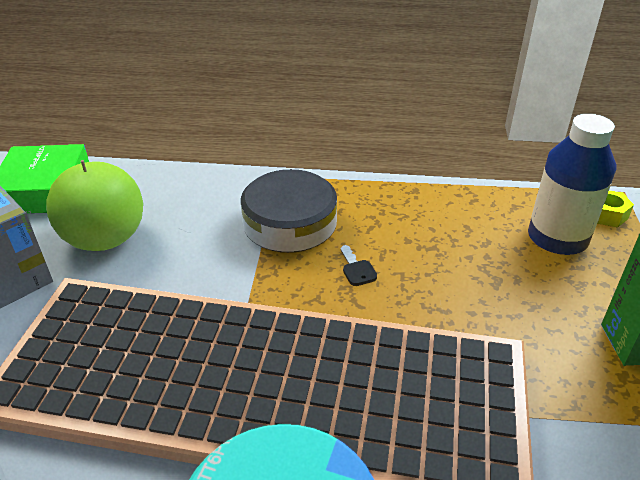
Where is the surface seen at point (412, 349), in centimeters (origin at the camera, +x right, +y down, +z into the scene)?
(6.5, 7.7, 43.6)

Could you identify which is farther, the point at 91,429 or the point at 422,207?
the point at 422,207

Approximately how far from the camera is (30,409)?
40.1cm

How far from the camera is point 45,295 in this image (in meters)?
0.502

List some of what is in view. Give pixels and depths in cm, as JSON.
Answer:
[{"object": "bottle", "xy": [574, 187], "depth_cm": 49.0}, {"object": "nut", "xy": [615, 209], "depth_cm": 55.3}]

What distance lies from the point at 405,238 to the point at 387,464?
228 mm

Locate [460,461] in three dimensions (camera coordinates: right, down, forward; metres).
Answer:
(0.084, 0.132, 0.369)

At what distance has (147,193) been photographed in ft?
1.994

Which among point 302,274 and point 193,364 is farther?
point 302,274

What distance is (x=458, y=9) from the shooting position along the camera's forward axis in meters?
3.112

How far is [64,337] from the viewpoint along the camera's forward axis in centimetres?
44.5

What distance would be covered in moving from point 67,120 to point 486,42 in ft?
5.954

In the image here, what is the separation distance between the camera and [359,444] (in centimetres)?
38.2

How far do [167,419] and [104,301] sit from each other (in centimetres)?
12.7

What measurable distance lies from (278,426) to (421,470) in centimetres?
14.6

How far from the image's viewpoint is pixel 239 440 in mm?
254

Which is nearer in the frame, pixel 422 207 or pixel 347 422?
pixel 347 422

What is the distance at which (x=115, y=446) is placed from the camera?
0.391m
